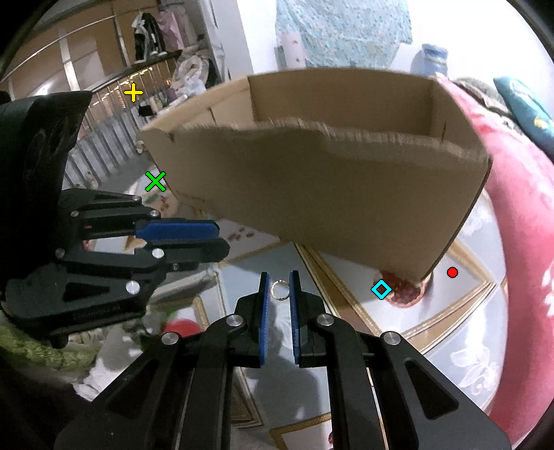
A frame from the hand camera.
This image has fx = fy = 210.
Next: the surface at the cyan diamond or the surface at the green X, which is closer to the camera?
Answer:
the surface at the cyan diamond
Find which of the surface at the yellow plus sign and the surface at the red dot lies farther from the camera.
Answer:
the surface at the yellow plus sign
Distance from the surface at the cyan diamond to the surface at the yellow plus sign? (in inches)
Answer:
about 113.8 inches
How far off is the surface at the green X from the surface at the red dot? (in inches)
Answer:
about 18.0 inches
